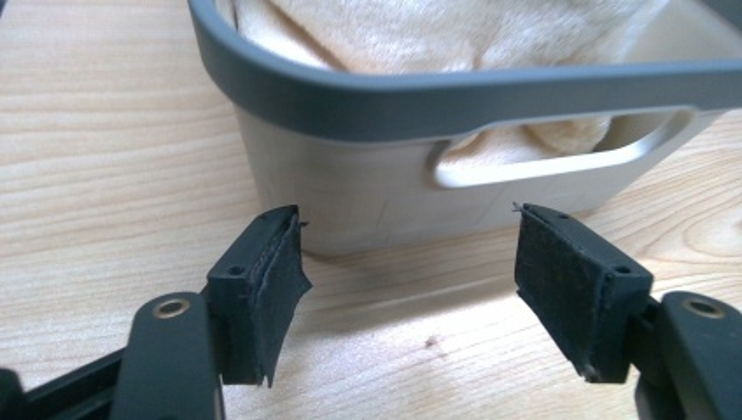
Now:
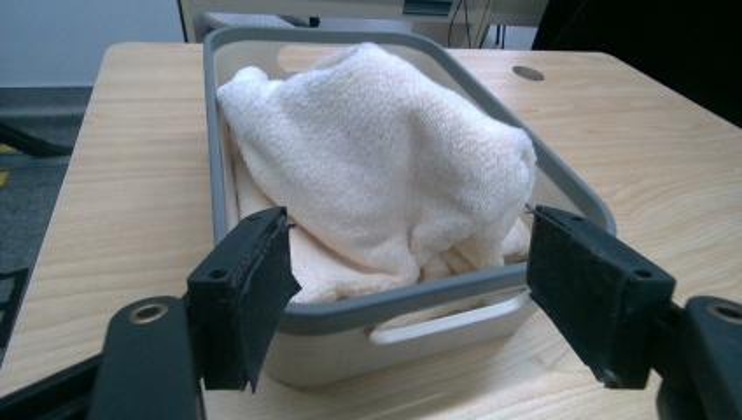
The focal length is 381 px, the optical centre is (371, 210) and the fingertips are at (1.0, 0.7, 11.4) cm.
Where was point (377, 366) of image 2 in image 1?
[425, 235]
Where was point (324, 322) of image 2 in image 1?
[372, 112]
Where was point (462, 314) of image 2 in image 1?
[557, 159]
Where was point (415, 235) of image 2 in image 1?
[486, 60]
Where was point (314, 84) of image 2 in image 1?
out of view
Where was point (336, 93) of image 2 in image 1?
out of view
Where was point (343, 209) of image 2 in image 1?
[390, 7]
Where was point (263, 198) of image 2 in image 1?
[271, 12]
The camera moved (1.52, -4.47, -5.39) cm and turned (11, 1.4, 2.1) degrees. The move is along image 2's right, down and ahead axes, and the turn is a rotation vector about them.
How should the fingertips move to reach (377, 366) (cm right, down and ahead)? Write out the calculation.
Same point in image 1: (425, 235)
Lens distortion: small
Corrected for the turn = (425, 235) rotated by (-11, -1.4, -2.1) degrees = (419, 308)
Shift in y = 308 - 366 = -58 px
Pixels from centre = 308 - 210 = 98 px
Depth = (focal length * move down - pixels from centre * move ahead) / shift = (381 * (-4.47) - 98 * (-5.39)) / (-58) = (-1703.07 - (-528.22)) / (-58) = -1174.85 / (-58) = 20.3 cm
Right of the camera = (x - centre x) * depth / focal length = (377 - 371) * 20.3 / 381 = 0.3 cm
Down from the camera = (y - centre y) * depth / focal length = (366 - 210) * 20.3 / 381 = 8.3 cm
Offset = (right, down, depth) - fingertips = (0.3, 8.3, 20.3) - (1.0, 0.7, 11.4) = (-0.7, 7.6, 8.9) cm
If I closed now, would that point be between the fingertips? no
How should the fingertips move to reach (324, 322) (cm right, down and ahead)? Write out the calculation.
Same point in image 1: (372, 112)
Lens distortion: small
Corrected for the turn = (372, 112) rotated by (-11, -1.4, -2.1) degrees = (361, 187)
Shift in y = 187 - 322 = -135 px
Pixels from centre = 187 - 210 = -23 px
Depth = (focal length * move down - pixels from centre * move ahead) / shift = (381 * (-4.47) - (-23) * (-5.39)) / (-135) = (-1703.07 - 123.97) / (-135) = -1827.04 / (-135) = 13.5 cm
Right of the camera = (x - centre x) * depth / focal length = (324 - 371) * 13.5 / 381 = -1.7 cm
Down from the camera = (y - centre y) * depth / focal length = (322 - 210) * 13.5 / 381 = 4.0 cm
Offset = (right, down, depth) - fingertips = (-1.7, 4.0, 13.5) - (1.0, 0.7, 11.4) = (-2.7, 3.3, 2.1) cm
If I closed now, would that point be between the fingertips? no
